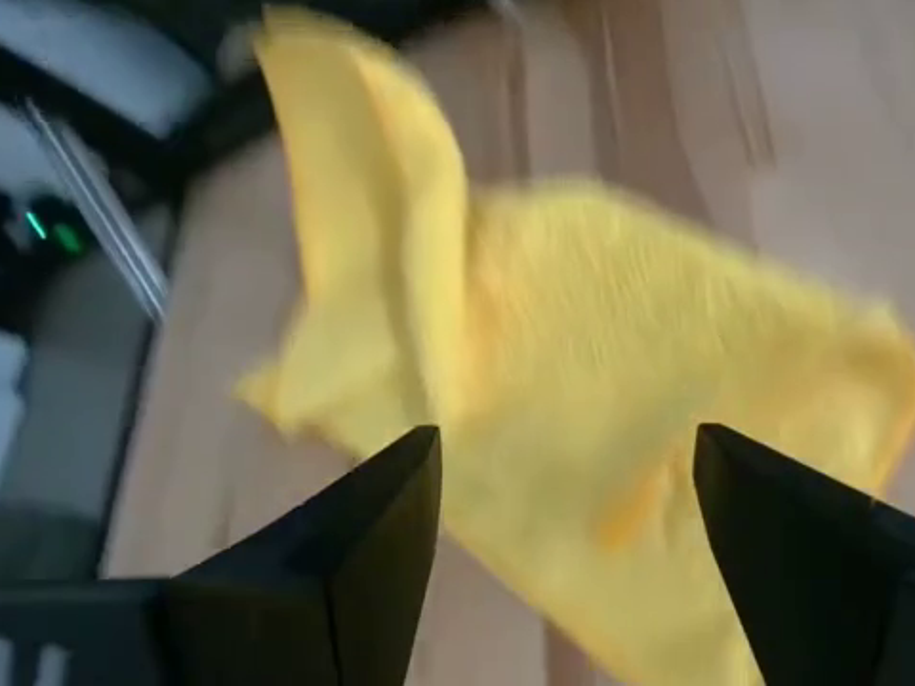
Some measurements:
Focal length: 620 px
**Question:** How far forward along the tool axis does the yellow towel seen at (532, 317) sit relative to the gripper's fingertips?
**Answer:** 14.0 centimeters

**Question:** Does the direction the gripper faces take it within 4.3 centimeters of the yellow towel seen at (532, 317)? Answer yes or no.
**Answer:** yes

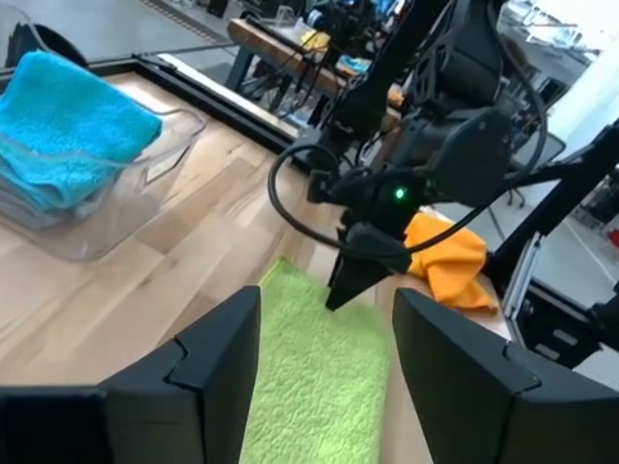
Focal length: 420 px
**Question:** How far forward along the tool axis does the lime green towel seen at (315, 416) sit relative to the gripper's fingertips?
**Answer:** 17.1 centimeters

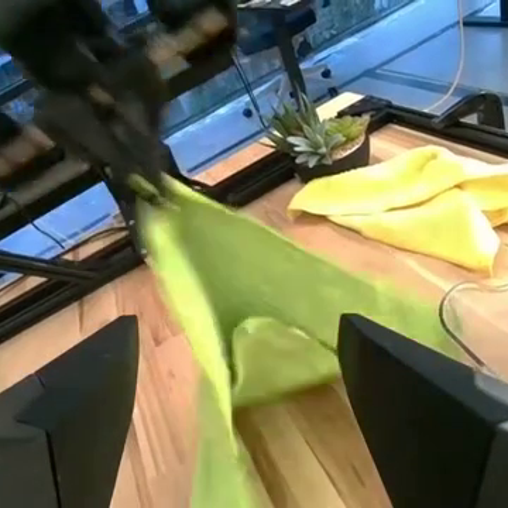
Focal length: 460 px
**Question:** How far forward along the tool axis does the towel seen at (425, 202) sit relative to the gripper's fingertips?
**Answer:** 36.9 centimeters

